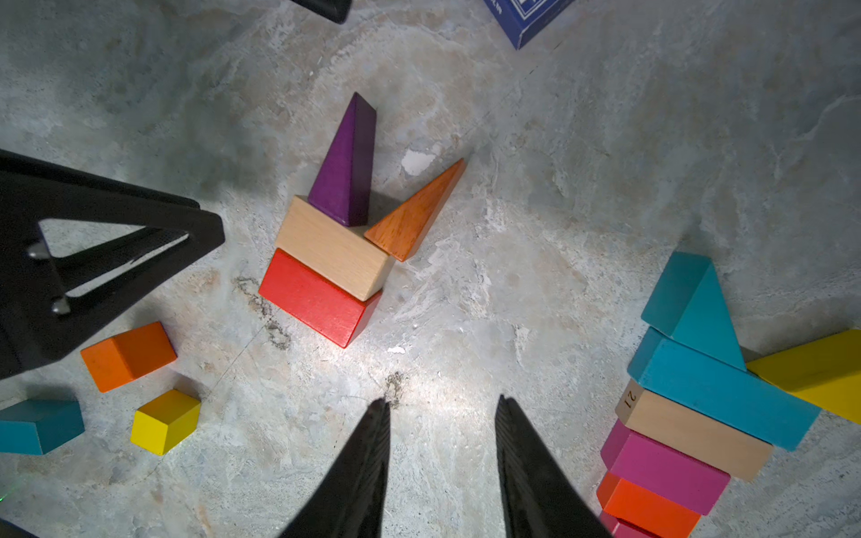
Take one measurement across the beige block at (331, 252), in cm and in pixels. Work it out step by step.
Actual size ≈ 2.8 cm
Edge pixels: (318, 273), (347, 227)
Size in pixels = √((347 − 318)² + (273 − 227)²) = 54 px
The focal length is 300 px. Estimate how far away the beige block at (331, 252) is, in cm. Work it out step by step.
Distance = focal length × actual size / size in pixels = 300 × 2.8 / 54 = 15.6 cm
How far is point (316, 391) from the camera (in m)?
0.205
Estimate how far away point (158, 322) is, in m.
0.211
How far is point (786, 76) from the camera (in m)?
0.158
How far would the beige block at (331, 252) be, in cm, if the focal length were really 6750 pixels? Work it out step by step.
Distance = focal length × actual size / size in pixels = 6750 × 2.8 / 54 = 350.0 cm
